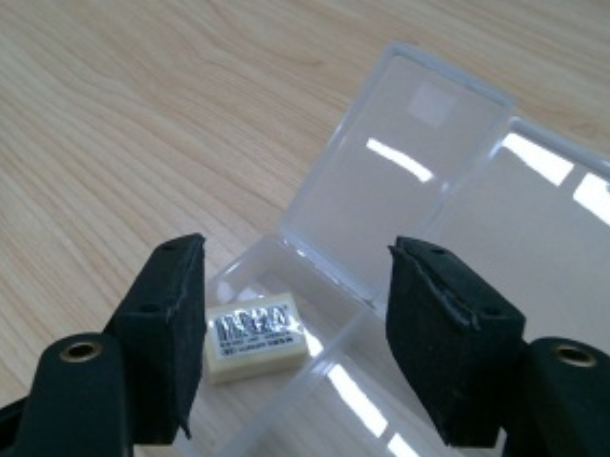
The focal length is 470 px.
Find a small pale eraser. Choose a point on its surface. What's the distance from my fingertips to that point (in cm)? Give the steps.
Where the fingertips would meet: pixel (297, 285), depth ≈ 11.2 cm
Small pale eraser: pixel (255, 345), depth ≈ 15.6 cm
Forward = object depth − fingertip depth = 15.6 − 11.2 = 4.4 cm
Right of the fingertips ≈ -1.0 cm
Down from the fingertips ≈ 2.3 cm
Total distance = √(forward² + right² + down²) = √(4.4² + (-1.0)² + 2.3²) = 5.1 cm
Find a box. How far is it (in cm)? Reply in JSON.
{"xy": [315, 445], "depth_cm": 14.2}
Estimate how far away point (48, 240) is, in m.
0.185
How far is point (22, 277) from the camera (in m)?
0.175
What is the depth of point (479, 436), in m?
0.076
